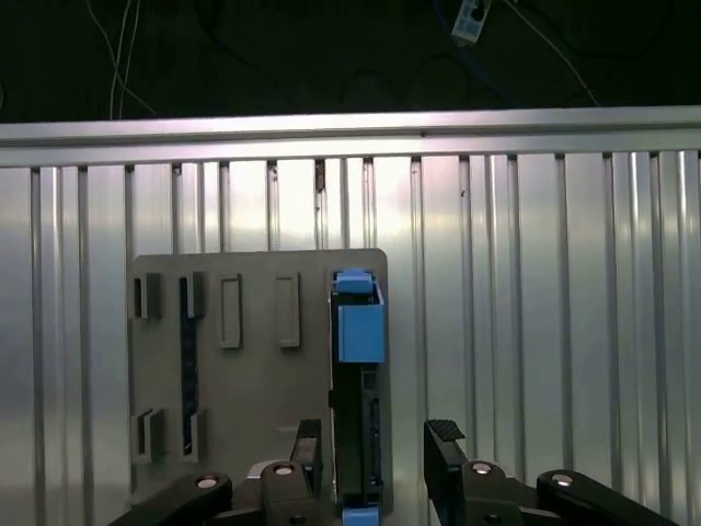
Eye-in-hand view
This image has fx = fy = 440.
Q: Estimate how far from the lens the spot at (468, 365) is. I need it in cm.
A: Roughly 35.9 cm.
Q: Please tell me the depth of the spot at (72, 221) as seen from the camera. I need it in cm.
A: Roughly 36.2 cm.
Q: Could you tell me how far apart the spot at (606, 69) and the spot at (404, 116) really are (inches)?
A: Roughly 45.4 in.
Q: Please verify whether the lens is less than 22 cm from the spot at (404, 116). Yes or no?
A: No.
